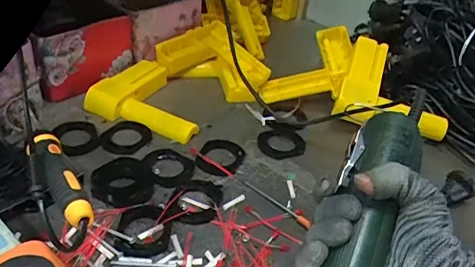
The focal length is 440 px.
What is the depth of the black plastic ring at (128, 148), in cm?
52.1
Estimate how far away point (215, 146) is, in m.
0.50
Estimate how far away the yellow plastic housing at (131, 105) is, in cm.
56.6
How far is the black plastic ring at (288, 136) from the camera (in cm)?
53.7
